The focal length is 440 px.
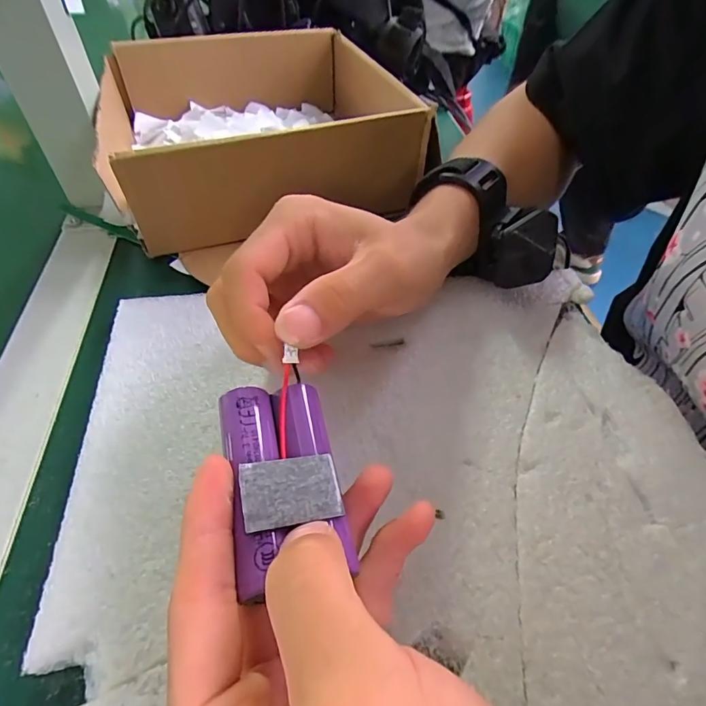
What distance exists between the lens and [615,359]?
0.768ft

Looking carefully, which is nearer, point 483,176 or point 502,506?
point 502,506

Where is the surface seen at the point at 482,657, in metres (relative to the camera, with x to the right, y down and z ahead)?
(0.045, 0.106, 0.152)

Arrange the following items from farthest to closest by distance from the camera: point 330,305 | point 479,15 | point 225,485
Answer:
point 479,15, point 330,305, point 225,485

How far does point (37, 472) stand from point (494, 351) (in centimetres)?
23.2

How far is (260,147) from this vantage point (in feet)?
0.846

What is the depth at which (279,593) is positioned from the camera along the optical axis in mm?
97

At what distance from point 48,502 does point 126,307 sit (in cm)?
10.9

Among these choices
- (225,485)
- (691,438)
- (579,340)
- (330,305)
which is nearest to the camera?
(225,485)

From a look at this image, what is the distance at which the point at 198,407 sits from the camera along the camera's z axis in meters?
0.213

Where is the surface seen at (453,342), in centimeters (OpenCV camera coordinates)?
(5.6, -0.6, 24.4)

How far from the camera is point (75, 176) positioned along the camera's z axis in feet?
1.022

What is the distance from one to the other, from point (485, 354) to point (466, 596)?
0.395 feet

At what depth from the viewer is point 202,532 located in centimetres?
12.0

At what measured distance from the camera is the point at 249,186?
0.279 metres

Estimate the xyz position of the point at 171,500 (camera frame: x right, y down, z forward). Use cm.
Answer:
(-7.6, 6.2, 18.3)

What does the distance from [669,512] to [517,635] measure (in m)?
0.084

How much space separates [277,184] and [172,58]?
0.708ft

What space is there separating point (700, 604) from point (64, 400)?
292 millimetres

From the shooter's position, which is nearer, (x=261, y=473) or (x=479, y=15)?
(x=261, y=473)

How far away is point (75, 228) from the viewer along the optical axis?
316 mm

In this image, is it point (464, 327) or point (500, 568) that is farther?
point (464, 327)

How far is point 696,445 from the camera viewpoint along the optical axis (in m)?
0.203
